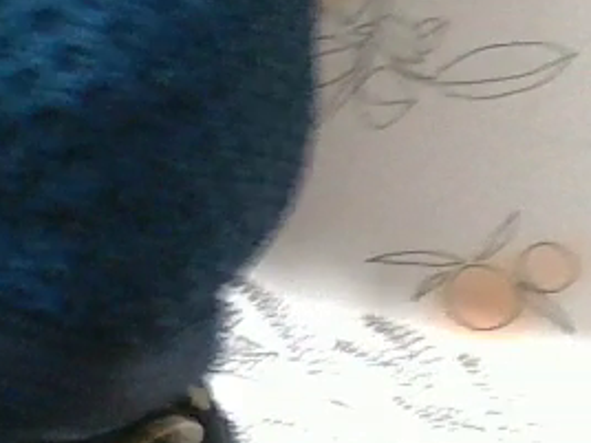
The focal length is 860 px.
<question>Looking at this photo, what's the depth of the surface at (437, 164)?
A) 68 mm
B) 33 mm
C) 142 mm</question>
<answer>C)</answer>
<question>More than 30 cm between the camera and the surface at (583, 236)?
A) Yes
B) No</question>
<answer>B)</answer>
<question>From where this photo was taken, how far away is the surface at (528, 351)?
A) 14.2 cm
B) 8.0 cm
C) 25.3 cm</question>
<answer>A)</answer>
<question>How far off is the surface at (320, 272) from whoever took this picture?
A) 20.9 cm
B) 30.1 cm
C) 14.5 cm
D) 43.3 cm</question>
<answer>C)</answer>
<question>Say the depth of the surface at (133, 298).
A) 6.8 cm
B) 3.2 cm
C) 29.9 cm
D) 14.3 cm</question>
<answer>A)</answer>
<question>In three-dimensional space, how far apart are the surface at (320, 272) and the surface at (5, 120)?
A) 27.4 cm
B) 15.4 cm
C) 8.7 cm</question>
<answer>C)</answer>
